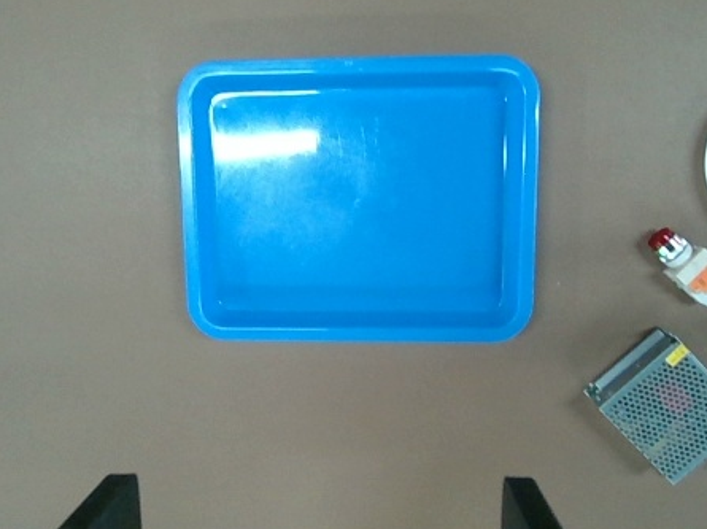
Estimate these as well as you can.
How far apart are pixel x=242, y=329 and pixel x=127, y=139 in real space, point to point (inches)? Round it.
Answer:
Just about 9 in.
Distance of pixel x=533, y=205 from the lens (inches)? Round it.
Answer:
Estimated at 22 in.
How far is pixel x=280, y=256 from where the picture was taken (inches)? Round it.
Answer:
Somewhere near 24 in.
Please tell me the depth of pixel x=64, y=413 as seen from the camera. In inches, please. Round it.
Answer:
I'd say 26 in.
